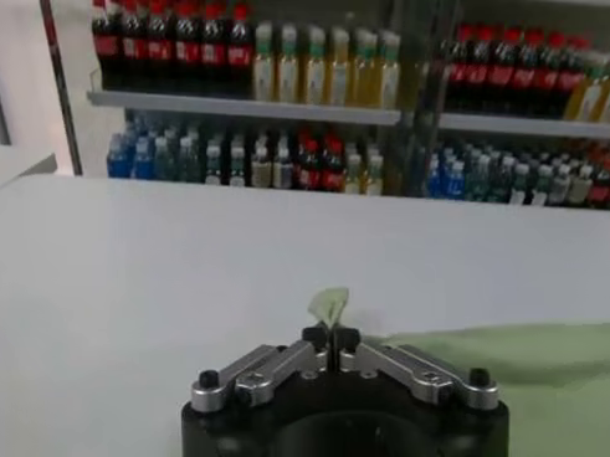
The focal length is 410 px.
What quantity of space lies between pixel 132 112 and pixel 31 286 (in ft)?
4.42

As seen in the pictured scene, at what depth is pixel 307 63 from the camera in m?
1.17

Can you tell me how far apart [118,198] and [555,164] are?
4.743 feet

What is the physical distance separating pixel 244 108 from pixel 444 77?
1.820ft

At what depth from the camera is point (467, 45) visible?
117.3 cm

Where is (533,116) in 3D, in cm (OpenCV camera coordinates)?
(71.7, -35.2, 126.4)

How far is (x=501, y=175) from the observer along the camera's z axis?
1326 mm

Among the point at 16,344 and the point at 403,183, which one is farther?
the point at 403,183

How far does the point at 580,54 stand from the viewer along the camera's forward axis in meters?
1.19

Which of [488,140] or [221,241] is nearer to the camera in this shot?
[221,241]

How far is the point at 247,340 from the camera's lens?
266 millimetres

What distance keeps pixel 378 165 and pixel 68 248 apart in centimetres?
107.4

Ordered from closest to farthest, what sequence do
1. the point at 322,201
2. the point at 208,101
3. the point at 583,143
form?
1. the point at 322,201
2. the point at 208,101
3. the point at 583,143

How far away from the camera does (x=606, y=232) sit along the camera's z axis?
1.475 ft

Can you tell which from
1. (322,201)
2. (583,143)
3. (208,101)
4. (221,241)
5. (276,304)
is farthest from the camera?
(583,143)

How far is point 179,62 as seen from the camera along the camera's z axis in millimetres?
1135

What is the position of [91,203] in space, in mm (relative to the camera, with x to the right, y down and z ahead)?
(-213, -25, 405)

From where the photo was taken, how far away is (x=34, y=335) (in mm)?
254

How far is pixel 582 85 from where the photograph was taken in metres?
1.23

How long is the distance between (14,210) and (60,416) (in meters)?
0.25

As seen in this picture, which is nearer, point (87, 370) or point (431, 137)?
point (87, 370)

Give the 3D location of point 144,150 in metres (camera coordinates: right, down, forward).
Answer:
(-0.488, -0.236, 1.239)

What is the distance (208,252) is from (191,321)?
0.08 metres
